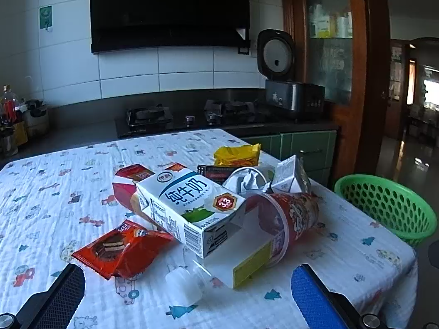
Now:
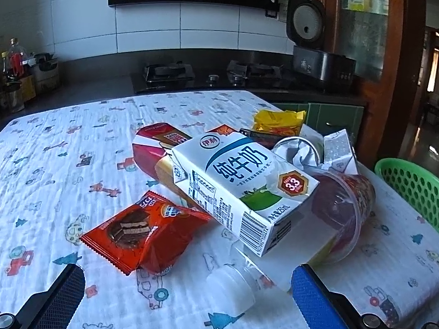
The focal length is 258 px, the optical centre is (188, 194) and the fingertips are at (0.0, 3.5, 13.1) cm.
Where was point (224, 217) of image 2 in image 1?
[174, 231]
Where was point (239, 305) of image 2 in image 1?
[189, 298]
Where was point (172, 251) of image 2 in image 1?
[142, 262]
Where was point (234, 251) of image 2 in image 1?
[188, 258]
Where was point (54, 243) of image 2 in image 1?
[51, 262]
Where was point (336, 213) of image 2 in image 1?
[278, 225]
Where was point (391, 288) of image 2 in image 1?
[336, 284]
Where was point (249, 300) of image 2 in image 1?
[198, 294]
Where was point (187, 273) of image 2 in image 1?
[154, 278]
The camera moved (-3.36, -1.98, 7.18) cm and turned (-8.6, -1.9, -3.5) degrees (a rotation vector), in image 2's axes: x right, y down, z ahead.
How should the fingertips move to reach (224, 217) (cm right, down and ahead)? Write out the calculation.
Match in image 1: (174, 231)
Lens distortion: small
Corrected for the turn = (174, 231) rotated by (8.6, 1.9, 3.5) degrees = (182, 191)
Shift in x = 182 - 224 = -42 px
Pixels from centre = 182 - 188 = -6 px
Depth = (focal length · move right - pixels from centre · move ahead) / shift = (258 · (-3.36) - (-6) · 7.18) / (-42) = (-866.88 - (-43.08)) / (-42) = -823.8 / (-42) = 19.6 cm
Right of the camera = (x - centre x) · depth / focal length = (224 - 188) · 19.6 / 258 = 2.7 cm
Down from the camera = (y - centre y) · depth / focal length = (217 - 194) · 19.6 / 258 = 1.7 cm
From the fingertips = (right, down, depth) - fingertips = (2.7, 1.7, 19.6) - (0.0, 3.5, 13.1) = (2.7, -1.8, 6.5) cm
Would closing now pinch that exact spot? no
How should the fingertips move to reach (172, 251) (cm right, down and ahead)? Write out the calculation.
Match in image 1: (142, 262)
Lens distortion: too large to triangulate
Depth ≈ 22.8 cm
Right of the camera = (x - centre x) · depth / focal length = (172 - 188) · 22.8 / 258 = -1.4 cm
Down from the camera = (y - centre y) · depth / focal length = (251 - 194) · 22.8 / 258 = 5.0 cm
From the fingertips = (right, down, depth) - fingertips = (-1.4, 5.0, 22.8) - (0.0, 3.5, 13.1) = (-1.4, 1.5, 9.7) cm
Would closing now pinch that exact spot? no
